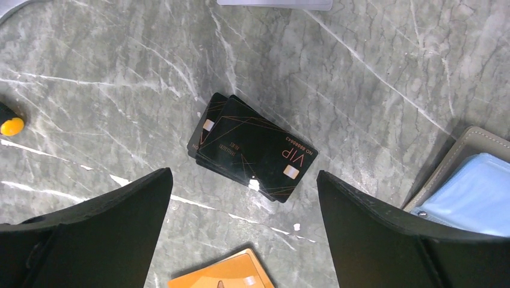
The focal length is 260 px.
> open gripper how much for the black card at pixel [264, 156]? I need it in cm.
Approx. 5.4 cm
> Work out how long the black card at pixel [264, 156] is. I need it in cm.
Approx. 8.4 cm
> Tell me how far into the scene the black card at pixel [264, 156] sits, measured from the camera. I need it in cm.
Approx. 21.6 cm
